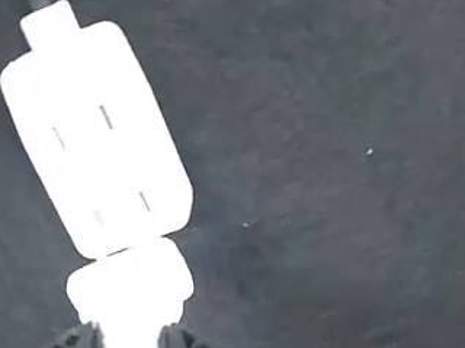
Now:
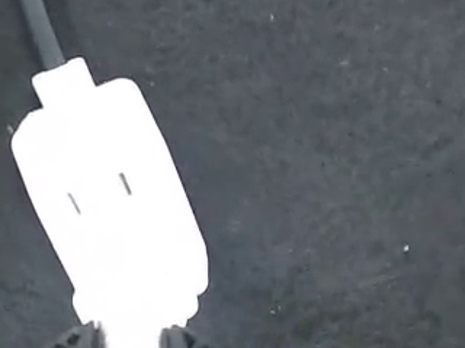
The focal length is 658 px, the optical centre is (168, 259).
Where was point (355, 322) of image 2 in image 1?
[329, 231]
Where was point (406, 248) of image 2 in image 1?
[372, 151]
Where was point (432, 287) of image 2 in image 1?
[400, 190]
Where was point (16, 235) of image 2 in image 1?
out of view
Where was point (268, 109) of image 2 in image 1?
[227, 16]
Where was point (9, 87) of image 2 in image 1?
out of view
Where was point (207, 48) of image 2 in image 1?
out of view
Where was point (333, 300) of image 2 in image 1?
[306, 209]
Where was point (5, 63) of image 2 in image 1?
out of view
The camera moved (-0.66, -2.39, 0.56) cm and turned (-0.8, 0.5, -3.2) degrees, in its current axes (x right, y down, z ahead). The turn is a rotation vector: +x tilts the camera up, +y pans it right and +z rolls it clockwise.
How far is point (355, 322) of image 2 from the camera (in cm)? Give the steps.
In image 1: (329, 231)
Lens distortion: small
Without the rotation = (329, 231) rotated by (0.8, -0.5, 3.2) degrees = (325, 231)
Disparity in y = 231 - 322 = -91 px
Pixels from centre = 231 - 259 = -28 px
Depth = (focal length * move down - pixels from centre * move ahead) / disparity = (658 * (-2.39) - (-28) * 0.56) / (-91) = (-1572.62 - (-15.68)) / (-91) = -1556.94 / (-91) = 17.1 cm
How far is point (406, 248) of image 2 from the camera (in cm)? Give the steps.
In image 1: (372, 151)
Lens distortion: small
Without the rotation = (372, 151) rotated by (0.8, -0.5, 3.2) degrees = (372, 153)
Disparity in y = 153 - 248 = -95 px
Pixels from centre = 153 - 259 = -106 px
Depth = (focal length * move down - pixels from centre * move ahead) / disparity = (658 * (-2.39) - (-106) * 0.56) / (-95) = (-1572.62 - (-59.36)) / (-95) = -1513.26 / (-95) = 15.9 cm
